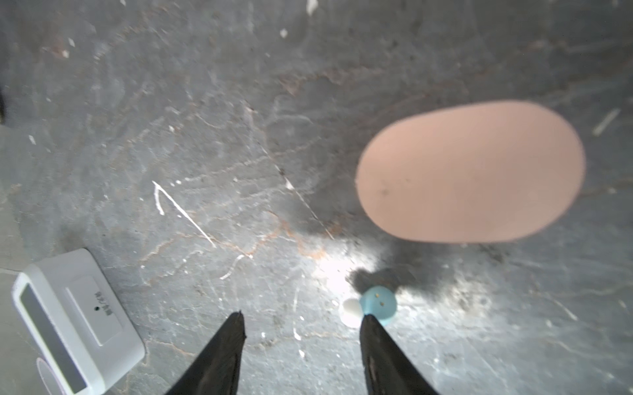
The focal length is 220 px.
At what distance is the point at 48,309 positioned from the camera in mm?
205

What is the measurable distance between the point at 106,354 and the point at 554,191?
33.4 cm

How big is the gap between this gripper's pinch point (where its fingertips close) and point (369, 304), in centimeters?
3.8

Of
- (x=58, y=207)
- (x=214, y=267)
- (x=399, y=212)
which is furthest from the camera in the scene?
(x=58, y=207)

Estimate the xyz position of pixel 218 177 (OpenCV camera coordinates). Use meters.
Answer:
(-0.055, -0.012, 0.143)

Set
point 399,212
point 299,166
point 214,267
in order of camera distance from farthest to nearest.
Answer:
1. point 214,267
2. point 299,166
3. point 399,212

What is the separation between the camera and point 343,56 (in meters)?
0.097

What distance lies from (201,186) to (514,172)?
156 millimetres

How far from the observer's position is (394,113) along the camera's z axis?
0.094m

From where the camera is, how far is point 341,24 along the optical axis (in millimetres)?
95

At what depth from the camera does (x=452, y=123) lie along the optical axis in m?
0.066

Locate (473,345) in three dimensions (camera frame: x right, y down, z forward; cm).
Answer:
(7.9, 6.3, 10.2)

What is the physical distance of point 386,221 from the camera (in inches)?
3.18

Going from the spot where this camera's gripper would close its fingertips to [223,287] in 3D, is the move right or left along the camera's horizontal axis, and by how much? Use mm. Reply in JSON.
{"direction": "left", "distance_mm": 58}

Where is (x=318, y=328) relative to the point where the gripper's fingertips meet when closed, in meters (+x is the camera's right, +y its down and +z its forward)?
(0.010, 0.025, 0.042)

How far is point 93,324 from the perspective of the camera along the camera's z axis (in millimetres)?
217

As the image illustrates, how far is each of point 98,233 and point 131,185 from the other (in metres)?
0.090

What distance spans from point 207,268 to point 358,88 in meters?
0.153

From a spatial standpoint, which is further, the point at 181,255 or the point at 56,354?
the point at 56,354

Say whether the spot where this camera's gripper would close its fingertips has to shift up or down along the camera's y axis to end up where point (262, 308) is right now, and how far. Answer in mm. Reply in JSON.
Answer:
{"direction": "down", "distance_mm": 21}

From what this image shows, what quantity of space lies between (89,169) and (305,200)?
21.9 cm

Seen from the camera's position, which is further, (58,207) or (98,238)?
(58,207)

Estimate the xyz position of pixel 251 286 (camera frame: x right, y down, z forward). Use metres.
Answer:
(-0.036, 0.057, 0.153)

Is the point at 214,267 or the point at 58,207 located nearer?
the point at 214,267

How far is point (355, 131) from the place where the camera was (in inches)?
4.02

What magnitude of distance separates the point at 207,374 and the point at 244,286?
0.302ft

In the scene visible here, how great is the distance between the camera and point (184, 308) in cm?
19.3
